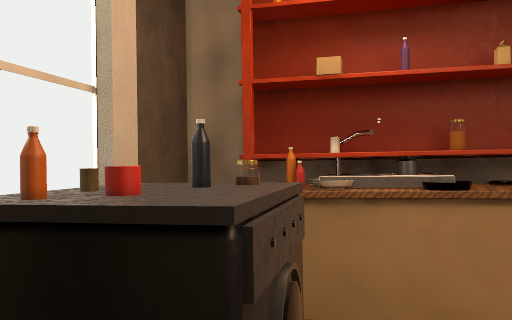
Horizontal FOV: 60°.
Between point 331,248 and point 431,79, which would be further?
point 431,79

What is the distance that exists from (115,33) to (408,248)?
2.239m

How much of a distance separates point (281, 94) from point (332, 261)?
4.807 feet

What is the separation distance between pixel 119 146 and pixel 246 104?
1.134 meters

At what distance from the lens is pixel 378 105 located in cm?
352.0

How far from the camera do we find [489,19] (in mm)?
3334

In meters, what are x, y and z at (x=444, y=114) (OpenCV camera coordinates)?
(1.444, -0.349, 3.406)

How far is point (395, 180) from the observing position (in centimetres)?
299.1

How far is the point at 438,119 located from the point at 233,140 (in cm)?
170.7

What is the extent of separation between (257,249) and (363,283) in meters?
2.090

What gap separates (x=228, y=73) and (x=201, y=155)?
2450 mm

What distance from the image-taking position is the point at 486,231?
272.3cm

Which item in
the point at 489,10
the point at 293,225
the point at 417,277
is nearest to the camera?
the point at 293,225

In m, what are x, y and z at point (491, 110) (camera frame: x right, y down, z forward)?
(1.763, -0.371, 3.329)

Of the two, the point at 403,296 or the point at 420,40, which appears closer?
the point at 403,296

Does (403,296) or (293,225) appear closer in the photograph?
(293,225)

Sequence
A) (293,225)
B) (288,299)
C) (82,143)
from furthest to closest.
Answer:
(82,143)
(293,225)
(288,299)

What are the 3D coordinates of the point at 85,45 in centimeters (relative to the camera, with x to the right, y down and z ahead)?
(-98.6, -66.2, 257.2)

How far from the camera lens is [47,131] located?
224.9 cm

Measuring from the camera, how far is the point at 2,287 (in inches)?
42.54

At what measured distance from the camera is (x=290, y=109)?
3.684 meters

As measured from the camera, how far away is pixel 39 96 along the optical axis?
219.7 centimetres

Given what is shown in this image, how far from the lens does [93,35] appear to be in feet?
8.689
